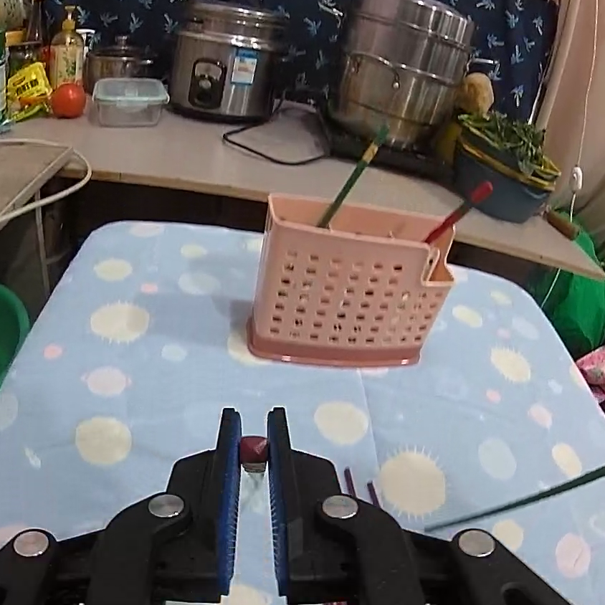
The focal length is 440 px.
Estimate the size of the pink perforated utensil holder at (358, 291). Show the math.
True size ~ 15.9 cm
Opposite edges: (342, 366), (364, 206)
Size in pixels = sqrt((364 - 342)**2 + (366 - 206)**2) = 162 px
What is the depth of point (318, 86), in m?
1.11
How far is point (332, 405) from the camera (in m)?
0.39
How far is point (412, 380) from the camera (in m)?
0.43
